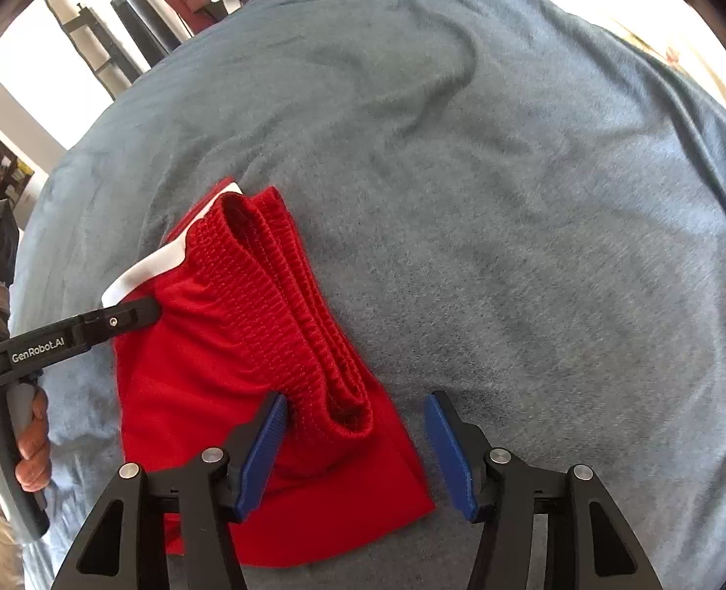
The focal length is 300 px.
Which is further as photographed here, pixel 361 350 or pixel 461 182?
pixel 461 182

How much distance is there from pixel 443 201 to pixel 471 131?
6.1 cm

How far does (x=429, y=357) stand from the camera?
11.1 centimetres

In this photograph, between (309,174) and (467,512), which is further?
(309,174)

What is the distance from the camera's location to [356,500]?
95 mm

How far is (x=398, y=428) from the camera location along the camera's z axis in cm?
10.3

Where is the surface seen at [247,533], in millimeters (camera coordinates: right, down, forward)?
(-49, 101, 92)

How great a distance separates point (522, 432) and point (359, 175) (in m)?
0.15

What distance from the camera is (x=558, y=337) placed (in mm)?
99

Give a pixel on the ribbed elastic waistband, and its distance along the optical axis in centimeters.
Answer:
(284,311), 11.4 centimeters

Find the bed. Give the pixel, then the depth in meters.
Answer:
(500, 223), 0.127 meters

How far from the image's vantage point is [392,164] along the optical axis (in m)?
0.16

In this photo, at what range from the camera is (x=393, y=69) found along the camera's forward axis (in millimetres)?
186

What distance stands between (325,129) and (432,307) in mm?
139

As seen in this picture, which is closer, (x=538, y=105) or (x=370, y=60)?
(x=538, y=105)

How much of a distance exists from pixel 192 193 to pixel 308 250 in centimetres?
12.0

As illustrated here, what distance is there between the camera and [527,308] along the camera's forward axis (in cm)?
10.8

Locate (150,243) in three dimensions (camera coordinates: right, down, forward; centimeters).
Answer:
(-15.4, -4.0, 17.8)

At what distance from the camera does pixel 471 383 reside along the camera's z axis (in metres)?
0.10
